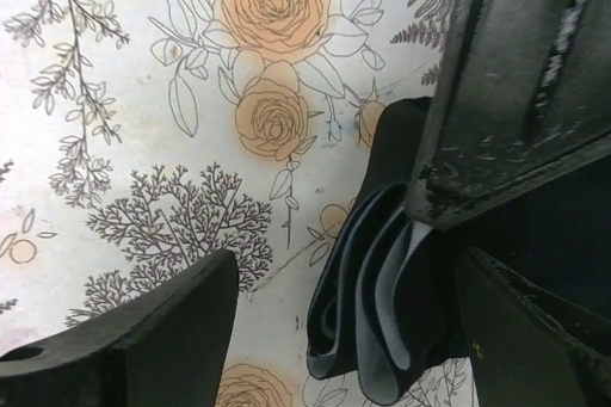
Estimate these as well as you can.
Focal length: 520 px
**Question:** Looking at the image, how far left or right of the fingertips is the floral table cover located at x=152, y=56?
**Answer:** 6.5 cm left

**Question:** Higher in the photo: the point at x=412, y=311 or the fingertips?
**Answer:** the fingertips

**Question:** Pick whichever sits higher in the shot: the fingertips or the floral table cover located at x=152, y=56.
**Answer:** the floral table cover located at x=152, y=56

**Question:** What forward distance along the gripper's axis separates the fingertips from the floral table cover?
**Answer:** 6.3 cm

